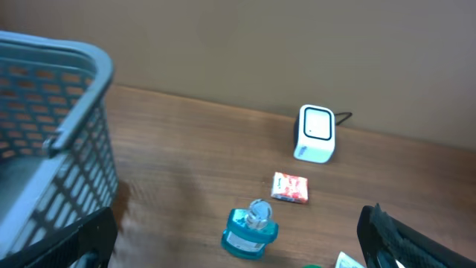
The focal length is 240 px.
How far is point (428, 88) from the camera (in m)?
0.601
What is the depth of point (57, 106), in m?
0.379
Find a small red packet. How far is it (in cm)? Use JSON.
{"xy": [290, 185], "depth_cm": 52.0}
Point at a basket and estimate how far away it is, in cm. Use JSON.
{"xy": [67, 100], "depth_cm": 37.1}
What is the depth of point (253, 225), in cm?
32.2
